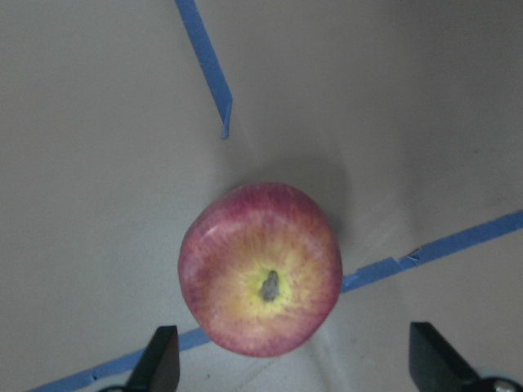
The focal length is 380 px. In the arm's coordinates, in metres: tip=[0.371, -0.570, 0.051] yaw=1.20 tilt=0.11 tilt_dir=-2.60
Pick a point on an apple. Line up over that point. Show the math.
Apple: at (260, 273)
Spot straight below the gripper: (291, 332)
Gap right in the picture ≈ -0.011 m
Gap up in the picture ≈ 0.029 m
Picture right, in the arm's axes = (cos(yaw), sin(yaw)) = (cos(1.20), sin(1.20)) = (0.362, 0.932)
Picture up, in the arm's axes = (-sin(yaw), cos(yaw)) = (-0.932, 0.362)
Move = gap right × picture right + gap up × picture up = -0.011 × (0.362, 0.932) + 0.029 × (-0.932, 0.362) = (-0.031, 0.000) m
Goal = tip + move = (0.371, -0.570) + (-0.031, 0.000) = (0.340, -0.570) m
Distance to move = √((-0.031)² + 0.000²) = 0.031 m
Lined up to begin with (within 0.02 m)? 0.031 ≥ 0.02, so no
